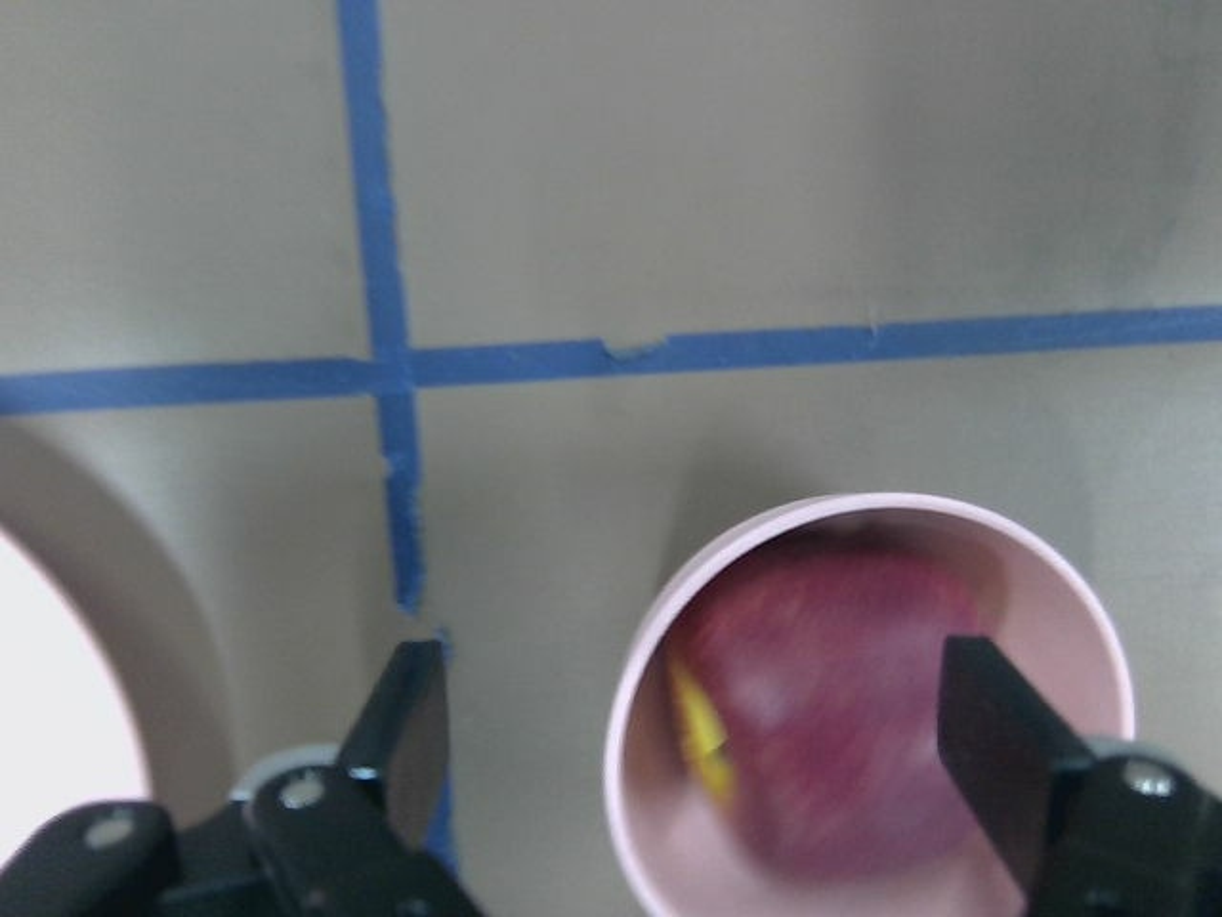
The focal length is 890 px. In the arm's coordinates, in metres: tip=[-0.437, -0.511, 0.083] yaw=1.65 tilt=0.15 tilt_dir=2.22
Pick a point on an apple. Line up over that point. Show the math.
Apple: pixel (804, 660)
Spot straight below the gripper: (666, 619)
Gap right in the image ~ 0.029 m
Gap up in the image ~ -0.010 m
Image right, in the arm's axes = (cos(yaw), sin(yaw)) = (cos(1.65), sin(1.65)) = (-0.079, 0.997)
Image up, in the arm's axes = (-sin(yaw), cos(yaw)) = (-0.997, -0.079)
Move = gap right * image right + gap up * image up = 0.029 * (-0.079, 0.997) + (-0.010) * (-0.997, -0.079) = (0.008, 0.030) m
New position = tip + move = (-0.437, -0.511) + (0.008, 0.030) = (-0.429, -0.481) m
Distance to move = sqrt(0.008**2 + 0.030**2) = 0.031 m
Lined up before moving (within 0.02 m)? 0.031 >= 0.02, so no
